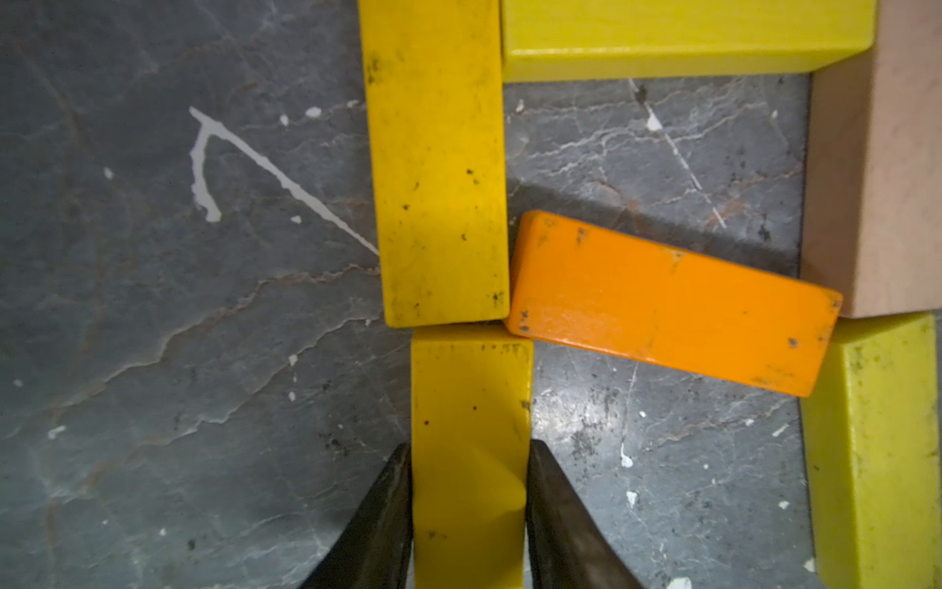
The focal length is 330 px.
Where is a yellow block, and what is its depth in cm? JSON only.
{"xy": [469, 408], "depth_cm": 7.8}
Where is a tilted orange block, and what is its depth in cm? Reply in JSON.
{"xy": [672, 306], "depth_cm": 8.1}
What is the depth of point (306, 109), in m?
0.081
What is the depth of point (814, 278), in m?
0.094
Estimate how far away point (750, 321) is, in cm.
8.4
